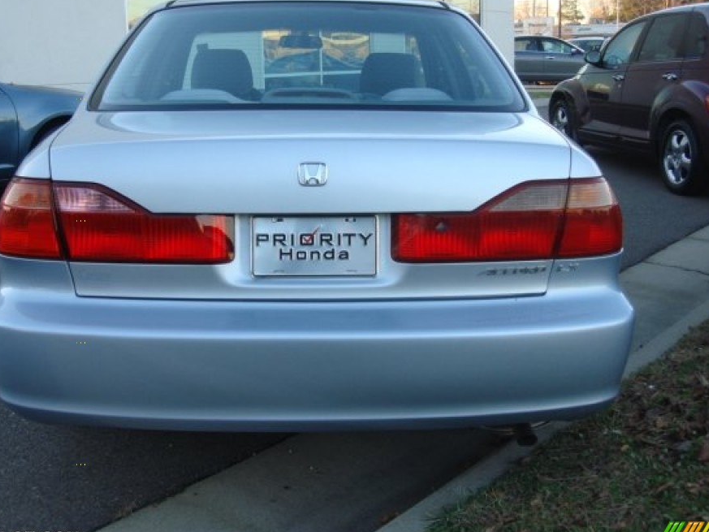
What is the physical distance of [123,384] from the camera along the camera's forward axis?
8.58ft

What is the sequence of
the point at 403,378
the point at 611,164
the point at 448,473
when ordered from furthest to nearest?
the point at 611,164 → the point at 448,473 → the point at 403,378

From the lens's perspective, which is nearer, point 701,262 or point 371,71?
point 371,71

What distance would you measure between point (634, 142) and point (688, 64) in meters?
1.06

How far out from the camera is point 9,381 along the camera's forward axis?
8.92 feet

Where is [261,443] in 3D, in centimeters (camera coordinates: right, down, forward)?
(-36, 68, 361)

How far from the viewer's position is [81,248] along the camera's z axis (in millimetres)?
2673

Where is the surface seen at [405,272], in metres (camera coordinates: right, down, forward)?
(0.14, 0.02, 2.67)

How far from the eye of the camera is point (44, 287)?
107 inches

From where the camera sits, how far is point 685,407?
345 centimetres

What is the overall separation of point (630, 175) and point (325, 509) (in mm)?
7514

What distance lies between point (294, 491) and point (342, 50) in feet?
6.32

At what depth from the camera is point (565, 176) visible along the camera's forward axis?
2.76m

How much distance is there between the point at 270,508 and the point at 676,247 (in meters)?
4.44

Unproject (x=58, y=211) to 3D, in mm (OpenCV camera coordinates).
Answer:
(-850, -156, 2683)

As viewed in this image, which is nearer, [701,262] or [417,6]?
[417,6]

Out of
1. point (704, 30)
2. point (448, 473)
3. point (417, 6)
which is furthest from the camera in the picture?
point (704, 30)

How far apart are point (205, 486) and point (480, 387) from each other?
45.5 inches

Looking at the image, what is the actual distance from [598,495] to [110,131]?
1.85 metres

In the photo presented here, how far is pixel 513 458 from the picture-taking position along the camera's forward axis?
11.0ft

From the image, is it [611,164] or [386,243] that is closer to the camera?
[386,243]

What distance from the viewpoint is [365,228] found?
2.63 meters

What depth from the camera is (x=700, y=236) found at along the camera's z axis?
701 centimetres
